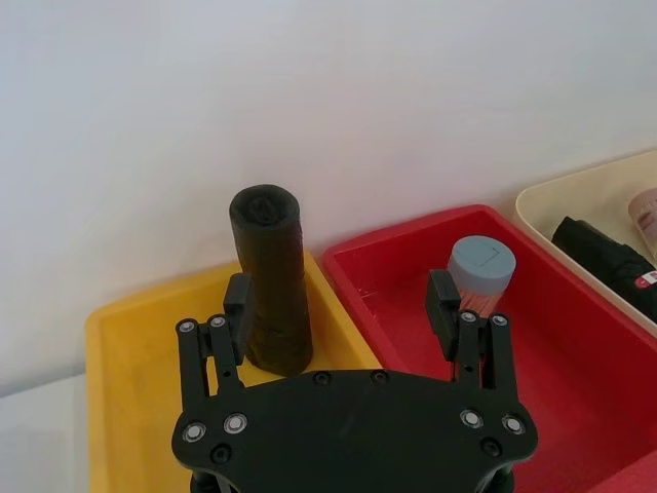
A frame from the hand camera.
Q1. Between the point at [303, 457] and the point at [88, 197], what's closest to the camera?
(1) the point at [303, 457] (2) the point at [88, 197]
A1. 1

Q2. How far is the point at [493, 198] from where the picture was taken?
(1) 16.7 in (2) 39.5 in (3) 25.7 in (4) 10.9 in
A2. 1

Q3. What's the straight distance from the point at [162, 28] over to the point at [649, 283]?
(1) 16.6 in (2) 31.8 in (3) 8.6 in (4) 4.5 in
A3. 1

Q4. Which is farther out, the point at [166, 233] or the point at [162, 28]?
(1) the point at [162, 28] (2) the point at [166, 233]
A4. 2

